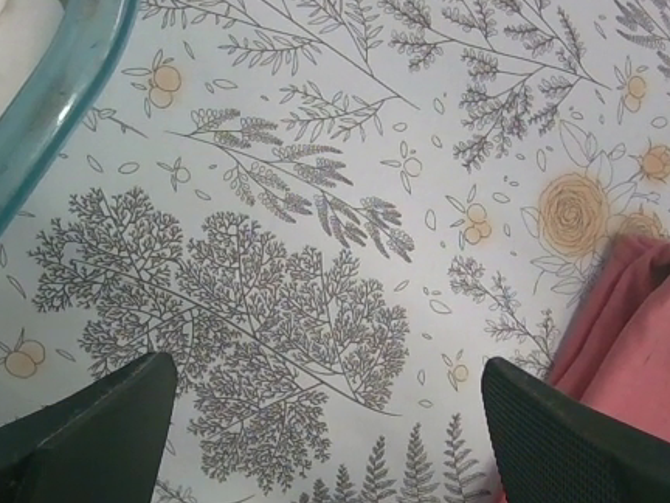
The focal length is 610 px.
which is nearer, the spot at pixel x=614, y=235 or the spot at pixel x=532, y=419 Answer: the spot at pixel x=532, y=419
What's the depth to the spot at pixel x=540, y=83? Roughly is fine. Answer: 285 millimeters
what is distance of the spot at pixel x=571, y=362 to the camera
Roughly is fine. Answer: 283 millimeters
Depth of the spot at pixel x=425, y=266 from the viewer? Roughly is fine. Answer: 268 millimeters
Where along the depth axis is the spot at pixel x=298, y=31, counting from the camera? Roughly is fine. Answer: 252 millimeters
Give the 3D distance separating the spot at pixel x=540, y=83 and the spot at pixel x=571, y=362. Roughly is fine. Answer: 130 millimeters
Report the point-to-point distance between the spot at pixel x=298, y=31 and the spot at pixel x=507, y=78. Roughly is fine. Answer: 97 millimeters
